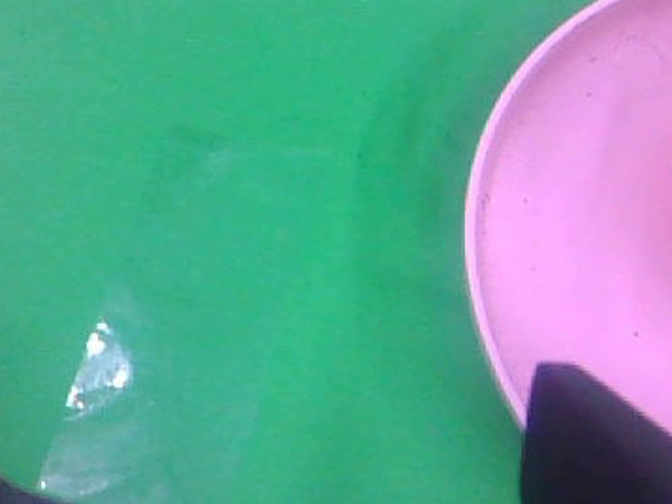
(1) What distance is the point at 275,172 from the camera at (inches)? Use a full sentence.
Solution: Relative to the camera, the point at 275,172 sits at a depth of 12 in.
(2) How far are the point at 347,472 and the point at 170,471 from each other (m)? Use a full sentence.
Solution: The point at 170,471 lies at a distance from the point at 347,472 of about 0.05 m.
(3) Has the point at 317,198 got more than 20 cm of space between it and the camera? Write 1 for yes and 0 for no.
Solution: 1
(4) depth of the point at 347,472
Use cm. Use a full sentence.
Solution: The point at 347,472 sits 30 cm from the camera.
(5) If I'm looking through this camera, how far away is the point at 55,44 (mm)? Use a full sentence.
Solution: The estimated depth of the point at 55,44 from the camera is 319 mm.
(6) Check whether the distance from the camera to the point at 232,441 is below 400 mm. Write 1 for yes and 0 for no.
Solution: 1
